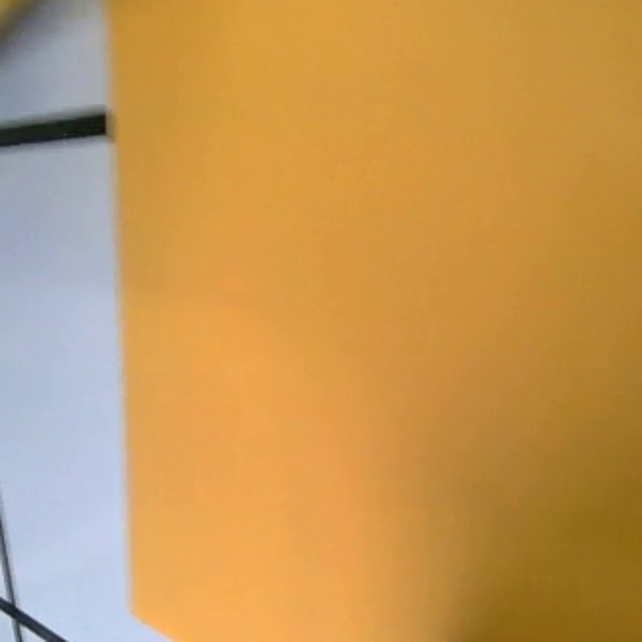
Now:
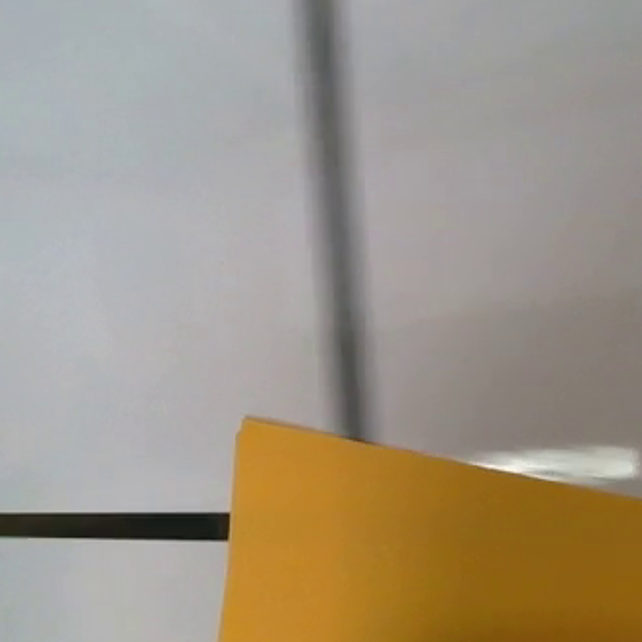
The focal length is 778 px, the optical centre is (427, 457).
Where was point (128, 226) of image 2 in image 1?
out of view
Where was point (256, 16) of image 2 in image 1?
out of view
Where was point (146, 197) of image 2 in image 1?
out of view
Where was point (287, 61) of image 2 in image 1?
out of view
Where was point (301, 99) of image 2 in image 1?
out of view
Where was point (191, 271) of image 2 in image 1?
out of view
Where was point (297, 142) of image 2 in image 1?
out of view
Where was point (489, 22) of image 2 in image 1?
out of view
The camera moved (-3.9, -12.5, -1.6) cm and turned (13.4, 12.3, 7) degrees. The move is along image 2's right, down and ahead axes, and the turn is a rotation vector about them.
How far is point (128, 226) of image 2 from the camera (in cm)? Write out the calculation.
Match in image 1: out of view, so can't triangulate
Depth ≈ 10.7 cm
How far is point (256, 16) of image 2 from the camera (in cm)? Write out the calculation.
Match in image 1: out of view, so can't triangulate
Depth ≈ 9.5 cm
